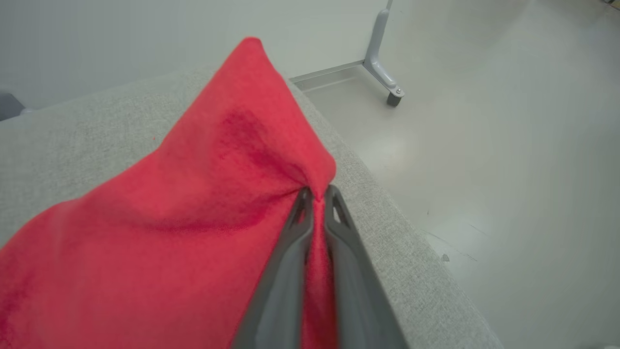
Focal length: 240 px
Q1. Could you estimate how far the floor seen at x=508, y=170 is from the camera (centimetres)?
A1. Around 61.3 cm

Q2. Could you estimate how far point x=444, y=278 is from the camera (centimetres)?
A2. Around 18.4 cm

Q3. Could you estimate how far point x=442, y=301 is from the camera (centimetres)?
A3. Around 17.4 cm

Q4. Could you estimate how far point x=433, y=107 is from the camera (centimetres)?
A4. Around 73.0 cm

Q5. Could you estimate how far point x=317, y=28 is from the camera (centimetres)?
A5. Around 66.1 cm

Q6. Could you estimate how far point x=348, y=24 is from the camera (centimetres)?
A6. Around 70.1 cm

